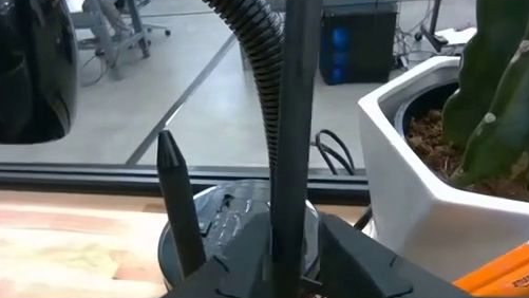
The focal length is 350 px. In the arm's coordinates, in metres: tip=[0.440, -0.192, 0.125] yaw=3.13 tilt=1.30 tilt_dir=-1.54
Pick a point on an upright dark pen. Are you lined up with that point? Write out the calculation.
Upright dark pen: at (286, 122)
Spot straight below the gripper: (300, 231)
Error right in the image ≈ 0.000 m
Error up in the image ≈ 0.007 m
Image right, in the arm's axes = (cos(yaw), sin(yaw)) = (cos(3.13), sin(3.13)) = (-1.000, 0.012)
Image up, in the arm's axes = (-sin(yaw), cos(yaw)) = (-0.012, -1.000)
Move = error right · image right + error up · image up = 0.000 · (-1.000, 0.012) + 0.007 · (-0.012, -1.000) = (0.000, -0.007) m
Target = tip + move = (0.440, -0.192) + (0.000, -0.007) = (0.440, -0.199) m
Length of the move = √(0.000² + (-0.007)²) = 0.007 m
Lined up (within 0.02 m)? 0.007 < 0.02, so yes
